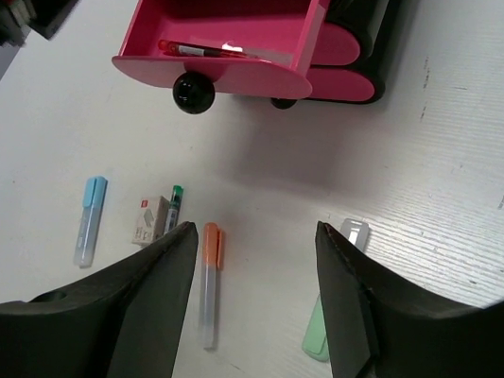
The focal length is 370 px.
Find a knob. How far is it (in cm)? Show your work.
Pixel: (193, 93)
Edge pixels: (174, 83), (213, 102)
Size in pixels = sqrt((213 - 174)^2 + (102 - 83)^2) = 43 px
True size: about 3.2 cm
Distance = focal length * true size / size in pixels = 370 * 3.2 / 43 = 27.5 cm
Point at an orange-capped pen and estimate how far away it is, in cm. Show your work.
Pixel: (210, 283)
Edge pixels: (208, 350), (213, 223)
Size in pixels = sqrt((213 - 208)^2 + (350 - 223)^2) = 127 px
True size: about 11.9 cm
Distance = focal length * true size / size in pixels = 370 * 11.9 / 127 = 34.7 cm
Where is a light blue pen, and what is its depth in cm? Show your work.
Pixel: (89, 220)
Edge pixels: (82, 268), (98, 175)
Size in pixels = sqrt((98 - 82)^2 + (268 - 175)^2) = 94 px
True size: about 12.0 cm
Distance = focal length * true size / size in pixels = 370 * 12.0 / 94 = 47.2 cm
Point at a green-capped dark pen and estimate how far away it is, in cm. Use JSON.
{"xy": [172, 205], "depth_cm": 42.2}
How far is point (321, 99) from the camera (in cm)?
39.1
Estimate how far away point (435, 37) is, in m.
0.36
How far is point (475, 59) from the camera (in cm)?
34.0
